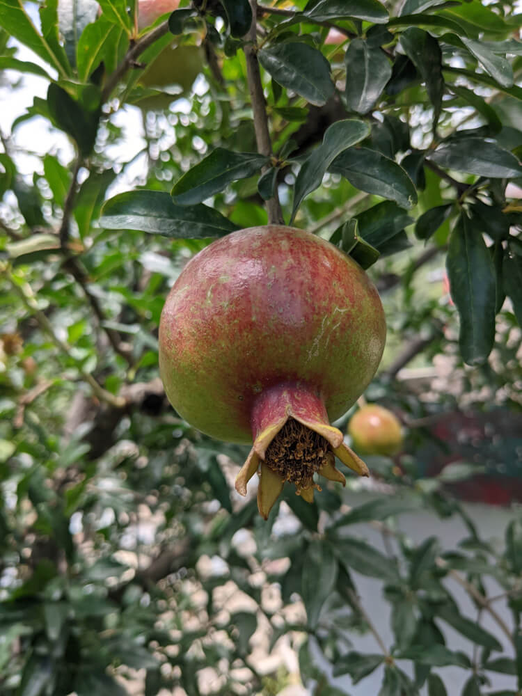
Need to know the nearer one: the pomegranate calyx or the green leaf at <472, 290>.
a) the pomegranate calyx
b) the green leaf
a
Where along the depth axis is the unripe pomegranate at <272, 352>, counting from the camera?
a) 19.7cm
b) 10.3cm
a
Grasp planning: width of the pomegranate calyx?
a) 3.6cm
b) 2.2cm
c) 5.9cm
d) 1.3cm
a
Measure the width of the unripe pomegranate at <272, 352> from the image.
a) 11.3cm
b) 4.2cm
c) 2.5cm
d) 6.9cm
d
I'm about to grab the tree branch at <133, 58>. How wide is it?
0.5cm.
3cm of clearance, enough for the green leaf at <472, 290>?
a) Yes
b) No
a
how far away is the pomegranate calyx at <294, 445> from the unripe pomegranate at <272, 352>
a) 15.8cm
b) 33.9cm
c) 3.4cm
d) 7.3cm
c
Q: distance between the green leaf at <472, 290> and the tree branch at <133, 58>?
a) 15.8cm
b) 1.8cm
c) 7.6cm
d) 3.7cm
a
